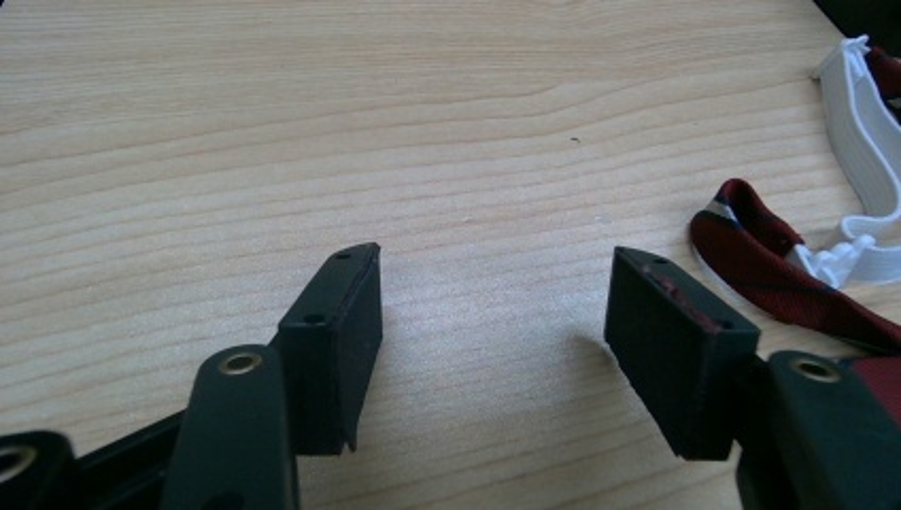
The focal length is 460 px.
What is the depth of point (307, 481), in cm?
9.4
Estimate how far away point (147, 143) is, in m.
0.135
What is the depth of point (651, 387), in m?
0.080
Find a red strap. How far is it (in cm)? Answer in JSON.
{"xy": [742, 239], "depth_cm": 11.2}
